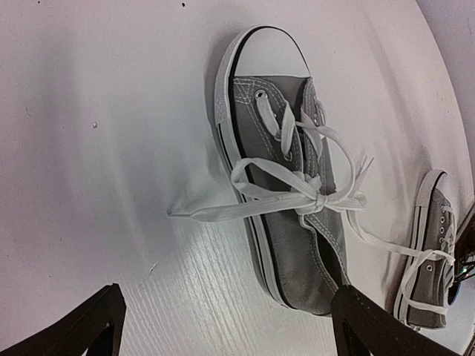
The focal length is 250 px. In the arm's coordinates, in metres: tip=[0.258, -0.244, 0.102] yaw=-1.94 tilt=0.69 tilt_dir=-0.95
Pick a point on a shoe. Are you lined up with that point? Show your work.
Shoe: pixel (274, 133)
Where the gripper would land if lowered straight down: (178, 254)
Error right in the picture ≈ 0.060 m
Error up in the picture ≈ 0.090 m
Picture right, in the arm's axes = (cos(yaw), sin(yaw)) = (cos(-1.94), sin(-1.94)) = (-0.361, -0.933)
Picture up, in the arm's axes = (-sin(yaw), cos(yaw)) = (0.933, -0.361)
Move = error right × picture right + error up × picture up = 0.060 × (-0.361, -0.933) + 0.090 × (0.933, -0.361) = (0.062, -0.088) m
New position = tip + move = (0.258, -0.244) + (0.062, -0.088) = (0.320, -0.332) m
Length of the move = √(0.062² + (-0.088)²) = 0.108 m
Lined up (within 0.02 m)? 0.108 ≥ 0.02, so no
